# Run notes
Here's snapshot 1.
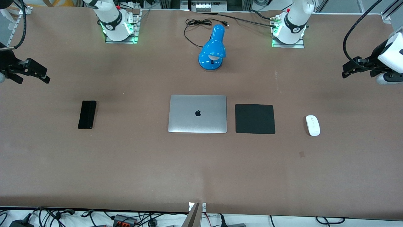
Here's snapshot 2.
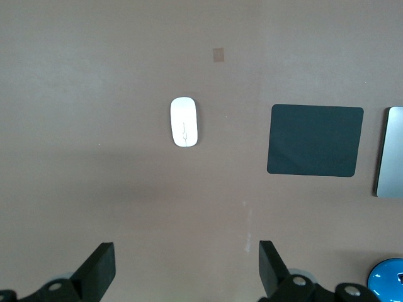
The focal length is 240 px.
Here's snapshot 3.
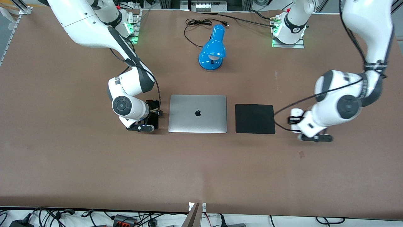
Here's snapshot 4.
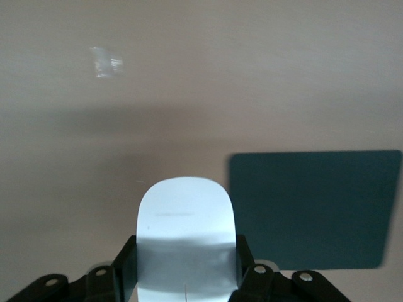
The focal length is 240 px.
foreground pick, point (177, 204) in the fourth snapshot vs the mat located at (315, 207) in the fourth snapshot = point (177, 204) in the fourth snapshot
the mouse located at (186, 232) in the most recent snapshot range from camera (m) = 0.14
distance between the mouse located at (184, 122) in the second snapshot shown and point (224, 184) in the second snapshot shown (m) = 0.18
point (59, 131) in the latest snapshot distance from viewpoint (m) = 0.28
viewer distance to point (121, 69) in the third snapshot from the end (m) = 0.55
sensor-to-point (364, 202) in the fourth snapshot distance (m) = 0.30
